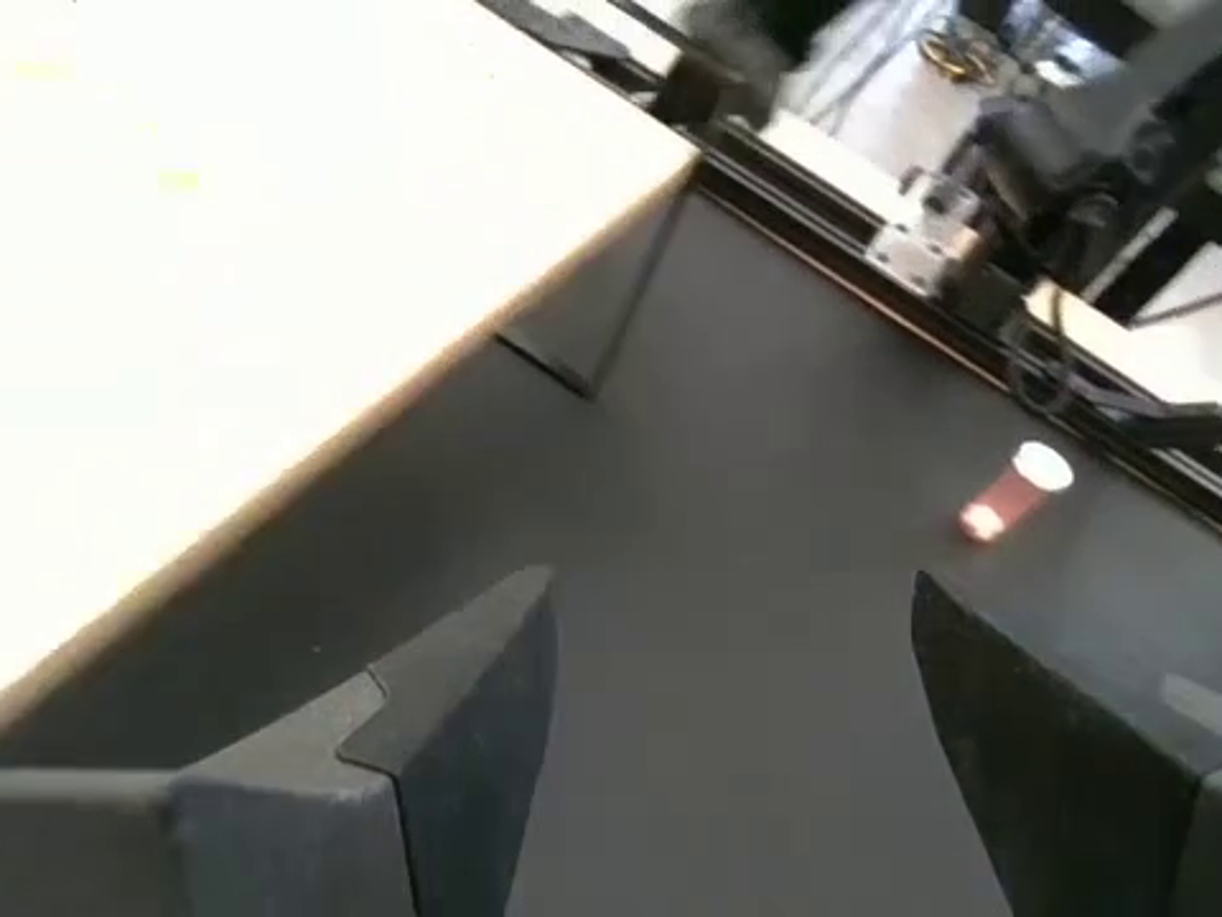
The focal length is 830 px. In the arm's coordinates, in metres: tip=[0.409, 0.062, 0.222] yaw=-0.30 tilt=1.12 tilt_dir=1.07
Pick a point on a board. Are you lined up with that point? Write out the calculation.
Board: at (141, 304)
Spot straight below the gripper: below the picture
Offset right in the picture ≈ -0.112 m
Offset up in the picture ≈ 0.098 m
Picture right, in the arm's axes = (cos(yaw), sin(yaw)) = (cos(-0.30), sin(-0.30)) = (0.955, -0.296)
Picture up, in the arm's axes = (-sin(yaw), cos(yaw)) = (0.296, 0.955)
Move = offset right × picture right + offset up × picture up = -0.112 × (0.955, -0.296) + 0.098 × (0.296, 0.955) = (-0.078, 0.127) m
Goal = tip + move = (0.409, 0.062) + (-0.078, 0.127) = (0.331, 0.189) m
Distance to move = √((-0.078)² + 0.127²) = 0.149 m
Lined up (within 0.02 m)? 0.149 ≥ 0.02, so no
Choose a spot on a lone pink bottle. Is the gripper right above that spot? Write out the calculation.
Lone pink bottle: at (1009, 497)
Spot straight below the gripper: below the picture
Offset right in the picture ≈ 0.264 m
Offset up in the picture ≈ 0.227 m
Picture right, in the arm's axes = (cos(yaw), sin(yaw)) = (cos(-0.30), sin(-0.30)) = (0.955, -0.296)
Picture up, in the arm's axes = (-sin(yaw), cos(yaw)) = (0.296, 0.955)
Move = offset right × picture right + offset up × picture up = 0.264 × (0.955, -0.296) + 0.227 × (0.296, 0.955) = (0.319, 0.139) m
Goal = tip + move = (0.409, 0.062) + (0.319, 0.139) = (0.728, 0.201) m
Distance to move = √(0.319² + 0.139²) = 0.348 m
Lined up (within 0.02 m)? 0.348 ≥ 0.02, so no
